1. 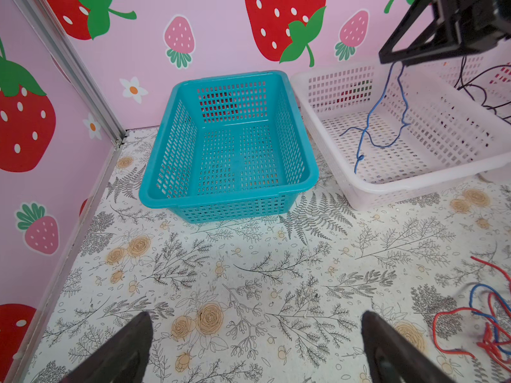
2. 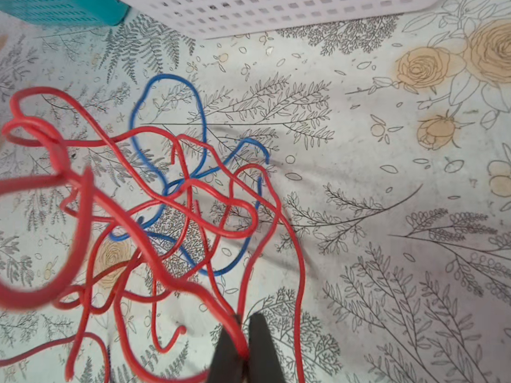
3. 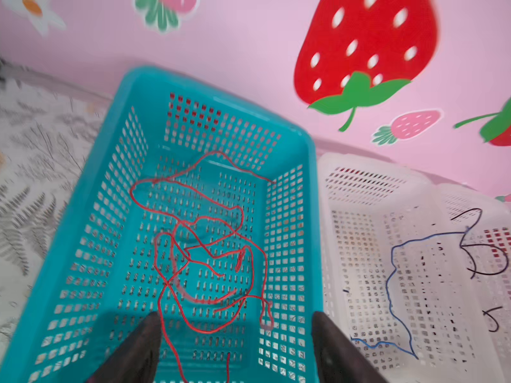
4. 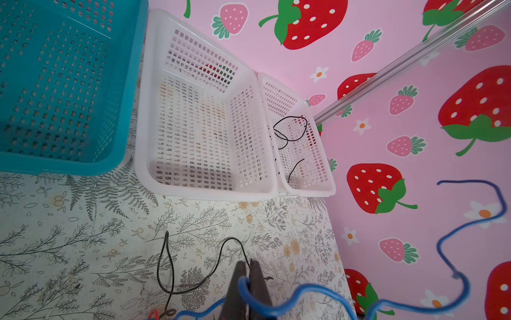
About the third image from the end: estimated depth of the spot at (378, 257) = 17.1 centimetres.
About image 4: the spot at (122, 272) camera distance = 25.7 centimetres.
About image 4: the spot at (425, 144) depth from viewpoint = 54.9 centimetres.
